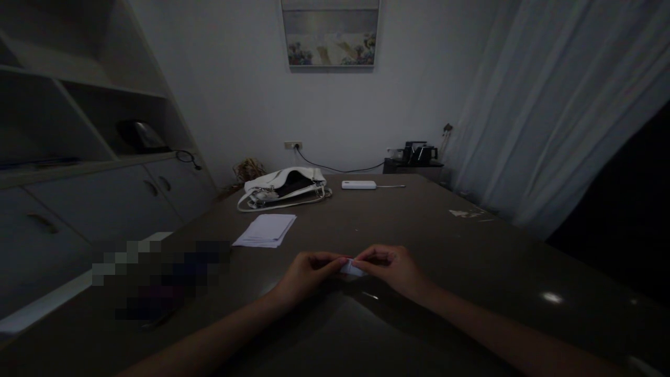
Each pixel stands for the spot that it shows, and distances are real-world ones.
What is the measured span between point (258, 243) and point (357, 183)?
47.3cm

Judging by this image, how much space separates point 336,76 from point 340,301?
1.668m

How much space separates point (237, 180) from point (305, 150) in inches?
28.18

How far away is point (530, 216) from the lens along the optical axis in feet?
2.587

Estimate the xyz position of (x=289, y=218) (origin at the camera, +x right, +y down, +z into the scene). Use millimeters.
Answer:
(-142, 109, 485)

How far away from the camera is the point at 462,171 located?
4.665 feet

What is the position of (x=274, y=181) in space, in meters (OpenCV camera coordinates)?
(-0.245, -0.047, 0.642)

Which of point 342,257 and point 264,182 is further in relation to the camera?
point 264,182

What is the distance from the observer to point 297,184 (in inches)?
25.50

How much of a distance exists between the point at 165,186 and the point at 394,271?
140.9 cm

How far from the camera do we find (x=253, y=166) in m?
1.311

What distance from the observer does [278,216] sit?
0.504m

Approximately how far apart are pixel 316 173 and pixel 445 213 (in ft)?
1.858

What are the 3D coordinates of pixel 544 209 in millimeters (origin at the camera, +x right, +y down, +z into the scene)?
(993, 122, 808)

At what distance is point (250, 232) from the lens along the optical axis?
0.417 meters

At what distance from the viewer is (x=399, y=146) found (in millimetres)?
1519

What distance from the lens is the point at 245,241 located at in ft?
1.254

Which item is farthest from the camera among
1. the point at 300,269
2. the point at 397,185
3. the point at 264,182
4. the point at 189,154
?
the point at 189,154

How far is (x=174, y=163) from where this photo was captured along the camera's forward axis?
1.043 metres

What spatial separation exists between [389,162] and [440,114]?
65.5 centimetres

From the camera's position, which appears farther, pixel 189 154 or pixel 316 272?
pixel 189 154

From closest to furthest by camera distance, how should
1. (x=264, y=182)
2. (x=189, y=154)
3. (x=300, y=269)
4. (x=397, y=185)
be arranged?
(x=300, y=269) → (x=264, y=182) → (x=397, y=185) → (x=189, y=154)

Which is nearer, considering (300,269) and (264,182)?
(300,269)
